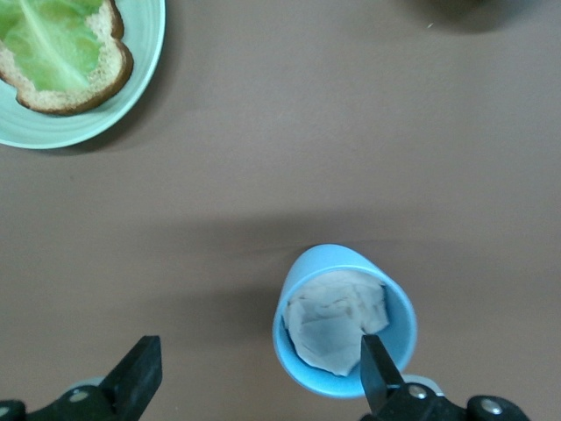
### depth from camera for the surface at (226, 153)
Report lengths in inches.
10.8 inches

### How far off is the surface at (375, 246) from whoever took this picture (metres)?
0.282 metres

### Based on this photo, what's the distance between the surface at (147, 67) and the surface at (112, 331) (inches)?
8.8 inches

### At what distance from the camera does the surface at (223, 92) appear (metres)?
0.267 metres

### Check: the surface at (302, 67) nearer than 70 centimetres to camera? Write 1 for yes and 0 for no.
1

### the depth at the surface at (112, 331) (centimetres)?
29.8 centimetres

